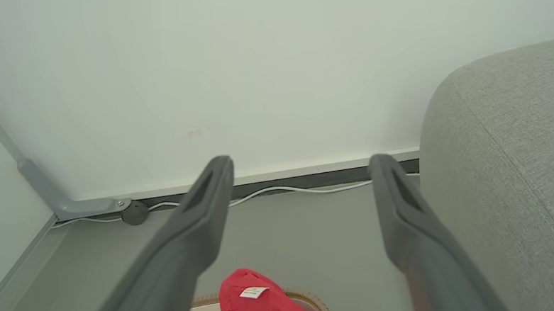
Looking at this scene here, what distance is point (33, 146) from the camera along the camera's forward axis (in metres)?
0.78

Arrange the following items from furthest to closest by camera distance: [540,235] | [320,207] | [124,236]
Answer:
[124,236], [320,207], [540,235]

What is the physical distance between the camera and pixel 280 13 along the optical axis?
57.5 centimetres

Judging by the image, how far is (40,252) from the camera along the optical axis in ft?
2.62

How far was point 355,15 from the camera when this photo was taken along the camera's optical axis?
22.35 inches

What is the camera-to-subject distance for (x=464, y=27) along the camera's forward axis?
1.842ft

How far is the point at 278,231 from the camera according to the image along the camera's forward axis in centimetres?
70.5

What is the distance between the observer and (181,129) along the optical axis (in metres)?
0.73

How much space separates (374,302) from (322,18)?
46.4 cm

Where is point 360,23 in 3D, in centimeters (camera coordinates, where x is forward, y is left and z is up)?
(57.4, -14.2, 22.3)

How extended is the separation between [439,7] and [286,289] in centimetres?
53.3

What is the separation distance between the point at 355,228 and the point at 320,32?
1.188 ft

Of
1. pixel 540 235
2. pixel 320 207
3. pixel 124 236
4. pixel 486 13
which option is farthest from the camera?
pixel 124 236

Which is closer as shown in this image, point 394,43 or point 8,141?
point 394,43

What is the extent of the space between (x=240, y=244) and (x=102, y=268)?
0.31 metres

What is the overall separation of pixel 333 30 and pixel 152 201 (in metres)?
0.57

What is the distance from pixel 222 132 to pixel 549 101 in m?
0.56

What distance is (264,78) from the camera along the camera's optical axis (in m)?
0.65

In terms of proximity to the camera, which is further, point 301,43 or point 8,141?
point 8,141

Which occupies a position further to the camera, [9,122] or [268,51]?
[9,122]

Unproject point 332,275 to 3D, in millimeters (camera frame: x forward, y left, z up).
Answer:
(597, -94, -202)

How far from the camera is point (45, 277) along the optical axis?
2.546ft

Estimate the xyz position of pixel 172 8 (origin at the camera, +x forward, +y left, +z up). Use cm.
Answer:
(58.5, 17.6, 24.9)
